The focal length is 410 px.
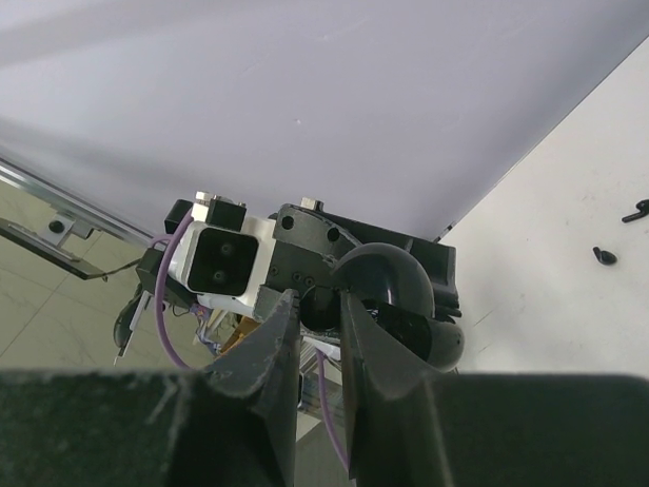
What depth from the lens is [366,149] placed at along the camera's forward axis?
718 millimetres

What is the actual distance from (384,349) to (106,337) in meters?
2.983

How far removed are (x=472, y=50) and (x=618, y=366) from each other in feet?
1.611

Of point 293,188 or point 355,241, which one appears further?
point 293,188

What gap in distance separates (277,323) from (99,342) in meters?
2.934

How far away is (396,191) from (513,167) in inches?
8.03

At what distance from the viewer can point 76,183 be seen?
0.744 metres

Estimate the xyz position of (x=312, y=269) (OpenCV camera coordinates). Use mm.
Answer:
(-7, 15, 240)

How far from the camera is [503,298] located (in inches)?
20.85

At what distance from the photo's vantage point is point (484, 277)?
58.0 cm

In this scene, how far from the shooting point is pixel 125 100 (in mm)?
661

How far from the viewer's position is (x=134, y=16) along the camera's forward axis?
592 mm

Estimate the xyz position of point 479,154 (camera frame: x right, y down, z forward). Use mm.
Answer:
(276, -158, 728)

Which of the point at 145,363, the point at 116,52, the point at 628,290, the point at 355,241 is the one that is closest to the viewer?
the point at 355,241

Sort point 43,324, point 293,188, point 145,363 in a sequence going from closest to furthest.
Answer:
1. point 293,188
2. point 43,324
3. point 145,363

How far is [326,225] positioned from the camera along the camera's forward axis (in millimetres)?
220

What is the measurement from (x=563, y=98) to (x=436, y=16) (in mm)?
259

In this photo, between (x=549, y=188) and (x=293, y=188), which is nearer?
(x=549, y=188)

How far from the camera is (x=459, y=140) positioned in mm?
713

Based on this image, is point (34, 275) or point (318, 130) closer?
point (318, 130)

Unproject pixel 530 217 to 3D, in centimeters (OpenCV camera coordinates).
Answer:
(28.4, -3.5, 56.2)

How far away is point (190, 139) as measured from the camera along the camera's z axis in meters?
0.700

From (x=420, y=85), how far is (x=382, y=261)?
23.52 inches
